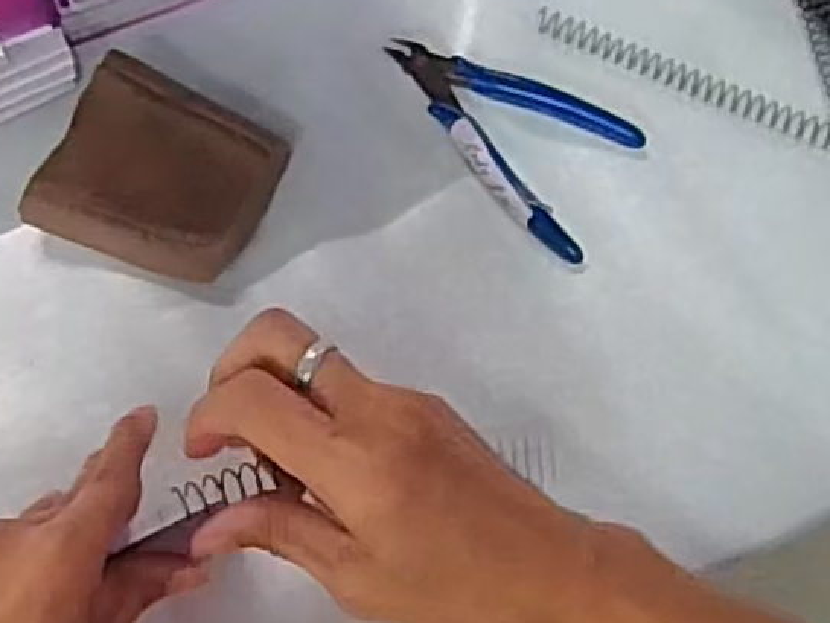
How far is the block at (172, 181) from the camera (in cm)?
43.1
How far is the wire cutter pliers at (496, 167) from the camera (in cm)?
44.4
